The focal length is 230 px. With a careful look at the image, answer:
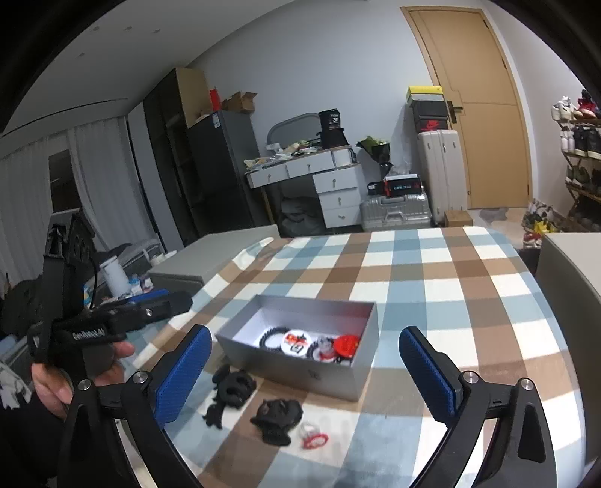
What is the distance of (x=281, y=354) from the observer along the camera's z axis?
0.215 m

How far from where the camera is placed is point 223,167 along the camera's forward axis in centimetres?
193.5

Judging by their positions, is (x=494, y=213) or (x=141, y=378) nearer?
(x=141, y=378)

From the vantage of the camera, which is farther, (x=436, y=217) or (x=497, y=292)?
(x=436, y=217)

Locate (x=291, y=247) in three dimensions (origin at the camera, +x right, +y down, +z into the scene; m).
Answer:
(-0.043, -0.040, 0.675)

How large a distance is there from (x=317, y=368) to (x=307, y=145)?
1.898 m

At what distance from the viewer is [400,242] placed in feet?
1.714

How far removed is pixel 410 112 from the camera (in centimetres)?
157.3

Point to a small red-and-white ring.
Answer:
(314, 439)

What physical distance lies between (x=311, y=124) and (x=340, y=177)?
0.685 metres

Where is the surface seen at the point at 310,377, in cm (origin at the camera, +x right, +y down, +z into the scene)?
(0.4, 11.8, 21.4)

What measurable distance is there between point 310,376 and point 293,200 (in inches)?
81.52

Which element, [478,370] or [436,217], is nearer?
[478,370]

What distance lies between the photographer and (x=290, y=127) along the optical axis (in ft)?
6.421

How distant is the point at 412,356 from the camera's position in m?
0.091

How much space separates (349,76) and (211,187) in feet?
5.637

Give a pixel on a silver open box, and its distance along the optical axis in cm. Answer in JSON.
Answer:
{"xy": [301, 370], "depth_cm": 21.4}

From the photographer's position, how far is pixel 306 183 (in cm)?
218.6

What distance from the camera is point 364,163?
6.232 ft
